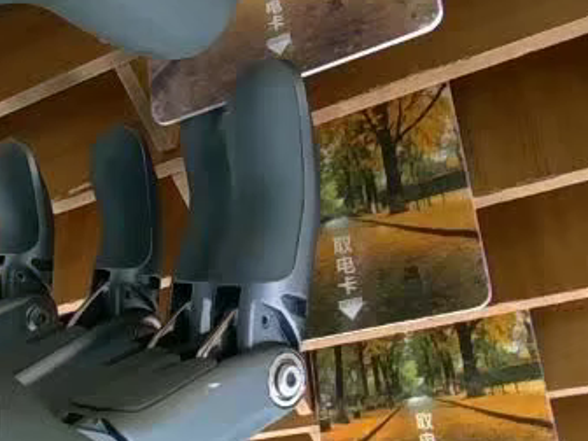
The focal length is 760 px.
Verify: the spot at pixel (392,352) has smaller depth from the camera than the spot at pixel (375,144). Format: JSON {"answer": false}
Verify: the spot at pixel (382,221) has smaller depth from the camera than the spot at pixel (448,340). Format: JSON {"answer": true}
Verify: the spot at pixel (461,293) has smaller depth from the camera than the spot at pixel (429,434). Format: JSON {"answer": true}
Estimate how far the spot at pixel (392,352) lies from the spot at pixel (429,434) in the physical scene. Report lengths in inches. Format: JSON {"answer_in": 0.8}
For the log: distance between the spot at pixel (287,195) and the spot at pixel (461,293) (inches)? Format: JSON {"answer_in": 1.6}
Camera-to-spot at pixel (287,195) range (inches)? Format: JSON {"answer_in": 5.3}
